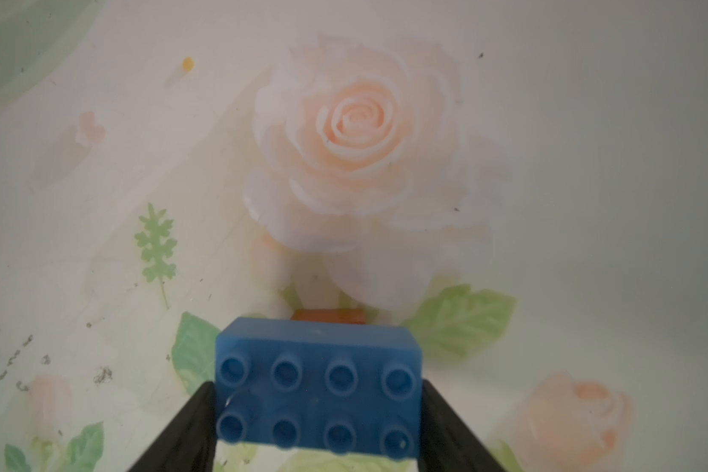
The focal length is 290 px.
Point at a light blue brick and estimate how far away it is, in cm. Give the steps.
Position in the image: (320, 385)
Edges: (215, 381), (421, 394)
Span in pixels = √((421 - 215)² + (394 - 381)²) = 206 px
Actual span ≈ 6.1 cm
Distance from the camera = focal length · actual span / span in pixels = 290 · 6.1 / 206 = 8.6 cm
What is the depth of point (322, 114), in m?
0.133
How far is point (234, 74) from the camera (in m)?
0.138
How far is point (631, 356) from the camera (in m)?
0.117
